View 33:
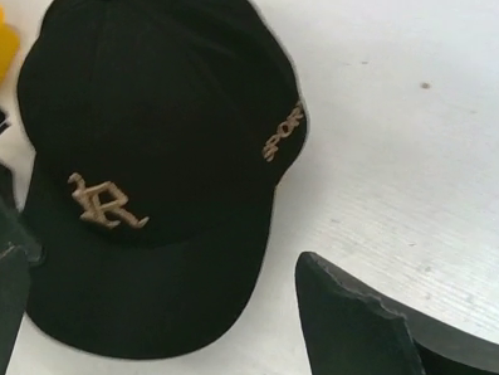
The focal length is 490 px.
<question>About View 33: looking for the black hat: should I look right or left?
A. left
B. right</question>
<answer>A</answer>
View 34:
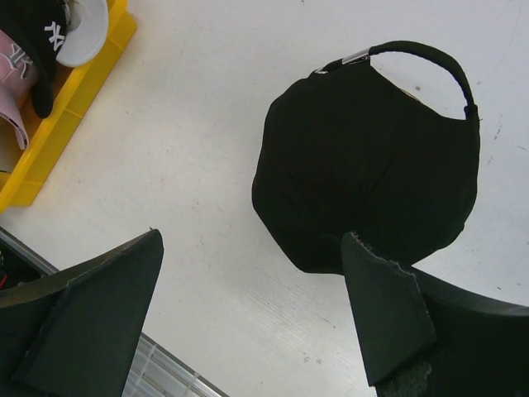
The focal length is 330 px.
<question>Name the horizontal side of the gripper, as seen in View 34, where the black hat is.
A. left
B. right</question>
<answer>B</answer>
